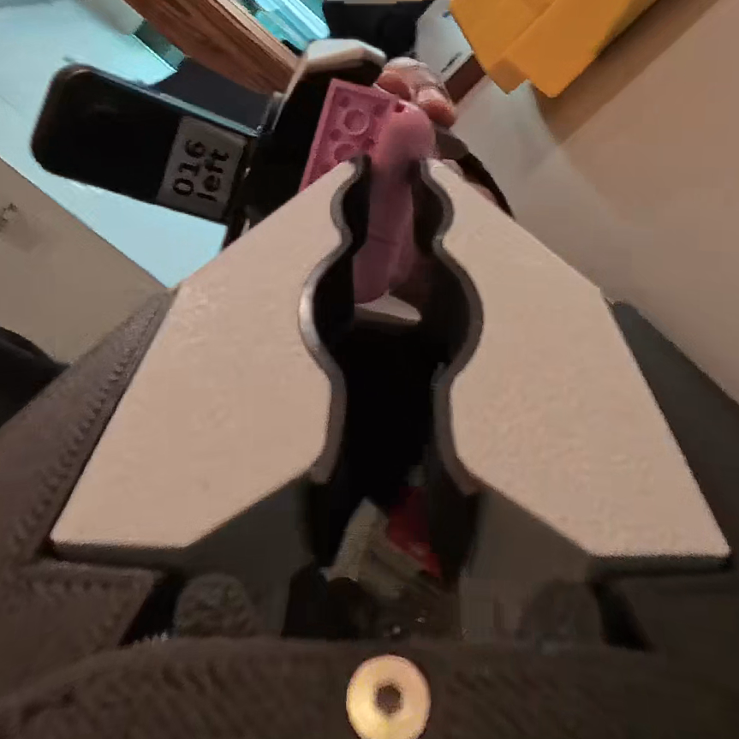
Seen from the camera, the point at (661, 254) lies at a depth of 0.250 m.
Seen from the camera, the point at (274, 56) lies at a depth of 1.786 m.
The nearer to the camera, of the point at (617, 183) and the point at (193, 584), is the point at (193, 584).
